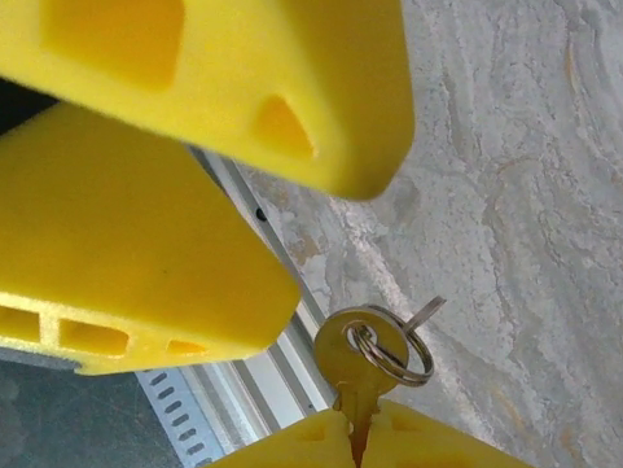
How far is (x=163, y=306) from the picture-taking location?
3.06 inches

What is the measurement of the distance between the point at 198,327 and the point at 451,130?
20.9 centimetres

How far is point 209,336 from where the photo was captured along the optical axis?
78 mm

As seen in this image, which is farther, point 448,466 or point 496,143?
point 496,143

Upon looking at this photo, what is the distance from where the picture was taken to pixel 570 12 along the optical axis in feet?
0.74

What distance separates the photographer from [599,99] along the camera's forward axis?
223 mm

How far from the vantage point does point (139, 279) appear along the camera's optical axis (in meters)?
0.08

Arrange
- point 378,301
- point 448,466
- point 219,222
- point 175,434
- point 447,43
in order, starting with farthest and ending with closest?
point 175,434, point 378,301, point 447,43, point 219,222, point 448,466

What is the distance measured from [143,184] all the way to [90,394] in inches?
14.48

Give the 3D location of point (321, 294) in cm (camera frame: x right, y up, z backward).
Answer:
(0.7, -3.6, -29.8)

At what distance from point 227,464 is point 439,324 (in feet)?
0.69

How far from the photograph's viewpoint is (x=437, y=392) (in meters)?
0.27

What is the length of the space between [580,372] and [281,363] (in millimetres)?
170

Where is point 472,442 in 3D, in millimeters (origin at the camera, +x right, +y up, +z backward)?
(24, -31, -73)

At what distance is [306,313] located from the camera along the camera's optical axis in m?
0.30

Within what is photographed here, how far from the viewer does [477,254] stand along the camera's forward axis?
25.4cm

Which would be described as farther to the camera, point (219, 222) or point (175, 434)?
point (175, 434)

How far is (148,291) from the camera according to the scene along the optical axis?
79 mm

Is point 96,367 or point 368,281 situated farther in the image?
point 368,281

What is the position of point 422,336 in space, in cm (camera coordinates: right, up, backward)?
(6.1, -5.6, -27.0)

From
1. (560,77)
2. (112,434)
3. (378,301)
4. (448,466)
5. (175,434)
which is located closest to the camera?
(448,466)

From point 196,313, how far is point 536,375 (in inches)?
8.61

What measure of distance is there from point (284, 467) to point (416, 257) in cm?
20.8
